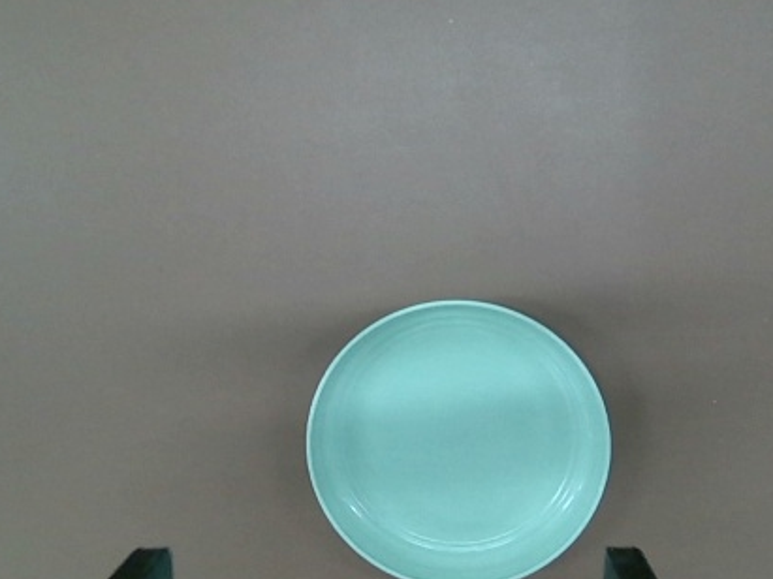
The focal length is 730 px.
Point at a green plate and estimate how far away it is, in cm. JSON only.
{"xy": [457, 444], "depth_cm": 49.4}
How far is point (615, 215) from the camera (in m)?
0.47
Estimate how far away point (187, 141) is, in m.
0.48
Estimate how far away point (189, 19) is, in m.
0.47
